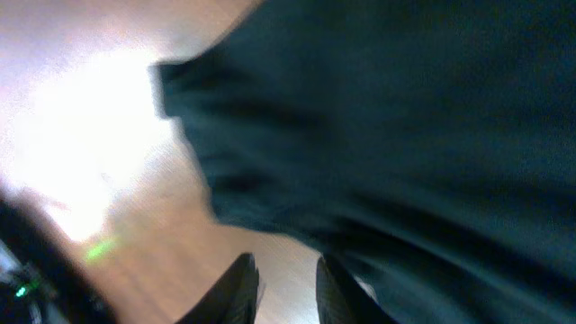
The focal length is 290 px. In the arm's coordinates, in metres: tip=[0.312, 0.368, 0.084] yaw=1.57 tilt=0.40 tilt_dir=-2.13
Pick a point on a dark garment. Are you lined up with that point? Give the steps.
Dark garment: at (376, 112)
Where the gripper would land: (337, 185)
Error right in the picture: about 0.021 m
Error up in the picture: about 0.046 m
Picture right, in the arm's axes = (cos(yaw), sin(yaw)) = (cos(1.57), sin(1.57)) = (0.001, 1.000)
Picture up, in the arm's axes = (-sin(yaw), cos(yaw)) = (-1.000, 0.001)
Move = error right * picture right + error up * picture up = 0.021 * (0.001, 1.000) + 0.046 * (-1.000, 0.001) = (-0.046, 0.021) m
Target = tip + move = (0.312, 0.368) + (-0.046, 0.021) = (0.266, 0.389) m
Distance to move = sqrt((-0.046)^2 + 0.021^2) = 0.051 m
Lined up (within 0.02 m)? 0.051 >= 0.02, so no
